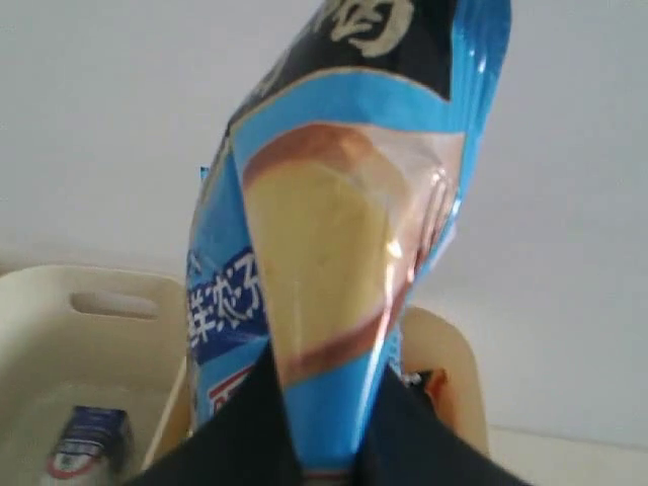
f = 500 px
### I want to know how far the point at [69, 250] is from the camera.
about 42.1 centimeters

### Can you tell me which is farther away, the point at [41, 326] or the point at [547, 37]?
the point at [41, 326]

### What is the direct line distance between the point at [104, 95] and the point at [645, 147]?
about 33.7 centimeters

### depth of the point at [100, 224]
about 39.9 centimeters

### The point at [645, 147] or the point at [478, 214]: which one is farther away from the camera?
the point at [478, 214]

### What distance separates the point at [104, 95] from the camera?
about 33.3 centimeters

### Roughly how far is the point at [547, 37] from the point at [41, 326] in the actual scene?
about 43.1 centimeters

